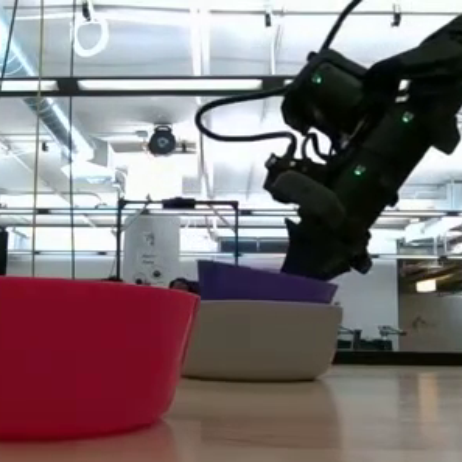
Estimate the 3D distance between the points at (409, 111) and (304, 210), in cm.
14.2
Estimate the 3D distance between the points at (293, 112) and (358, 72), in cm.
6.7
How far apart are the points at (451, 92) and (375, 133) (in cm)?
6.8
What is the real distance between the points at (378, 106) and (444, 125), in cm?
6.0
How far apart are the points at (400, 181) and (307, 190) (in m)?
0.113
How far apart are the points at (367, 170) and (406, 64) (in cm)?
9.0
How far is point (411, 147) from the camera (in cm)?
43.2
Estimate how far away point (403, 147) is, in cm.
43.0
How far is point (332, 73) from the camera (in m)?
0.451
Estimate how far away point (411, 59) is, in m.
0.418
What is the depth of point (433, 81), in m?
0.429
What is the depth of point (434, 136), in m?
0.441
